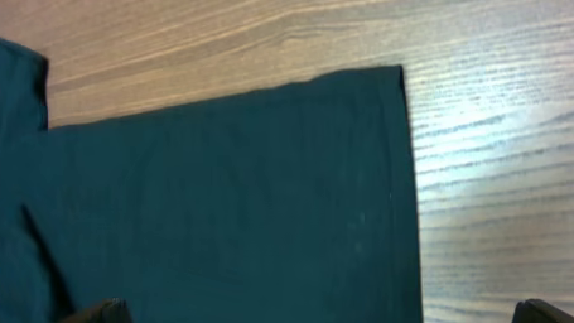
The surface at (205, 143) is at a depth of 14 inches.
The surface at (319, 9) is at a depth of 13 inches.
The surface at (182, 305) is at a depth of 15 inches.
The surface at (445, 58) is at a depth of 11 inches.
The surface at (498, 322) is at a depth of 10 inches.
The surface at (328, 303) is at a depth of 12 inches.
